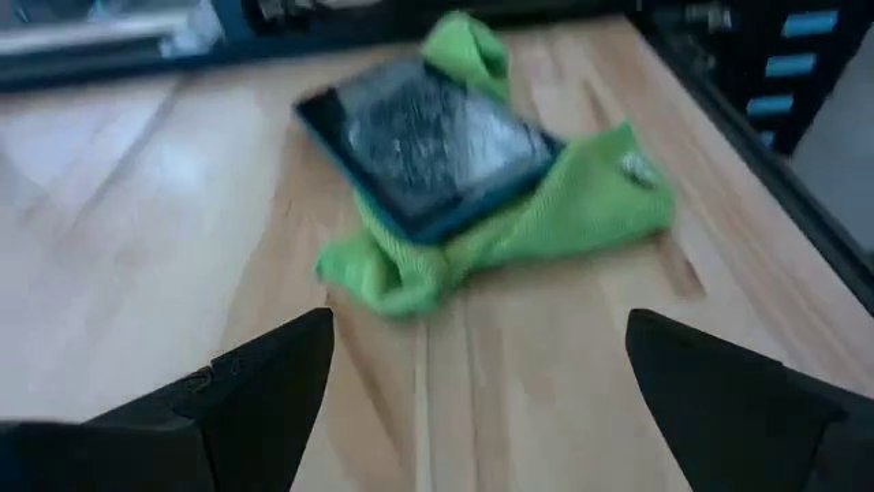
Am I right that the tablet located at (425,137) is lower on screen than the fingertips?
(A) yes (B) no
B
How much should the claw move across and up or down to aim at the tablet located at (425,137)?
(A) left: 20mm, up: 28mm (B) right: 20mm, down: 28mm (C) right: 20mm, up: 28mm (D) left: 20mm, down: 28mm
A
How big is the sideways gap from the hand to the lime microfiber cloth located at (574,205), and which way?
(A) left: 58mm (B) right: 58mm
B
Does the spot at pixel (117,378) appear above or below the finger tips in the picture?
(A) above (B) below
B
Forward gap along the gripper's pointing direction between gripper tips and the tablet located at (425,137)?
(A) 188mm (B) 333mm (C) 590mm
A
